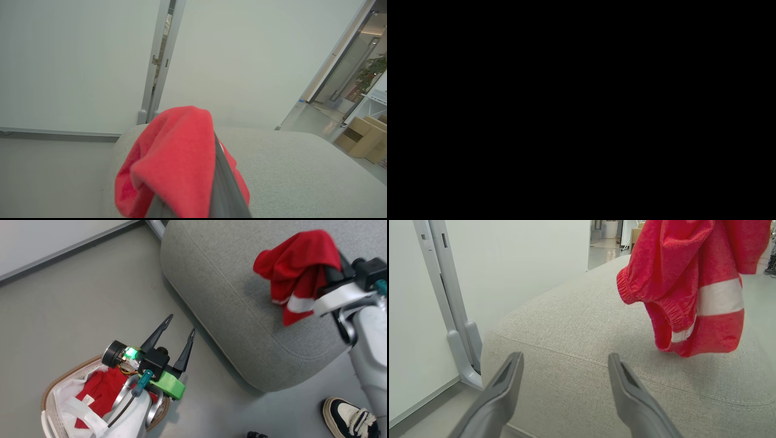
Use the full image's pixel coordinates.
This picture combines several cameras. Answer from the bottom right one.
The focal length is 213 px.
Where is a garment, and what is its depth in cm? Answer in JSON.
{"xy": [689, 271], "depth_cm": 23.2}
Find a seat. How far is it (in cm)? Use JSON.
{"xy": [585, 380], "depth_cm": 34.4}
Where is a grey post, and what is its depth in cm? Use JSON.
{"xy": [454, 324], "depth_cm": 66.7}
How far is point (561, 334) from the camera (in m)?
0.393
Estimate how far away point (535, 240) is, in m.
0.876
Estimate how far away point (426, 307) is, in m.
0.565
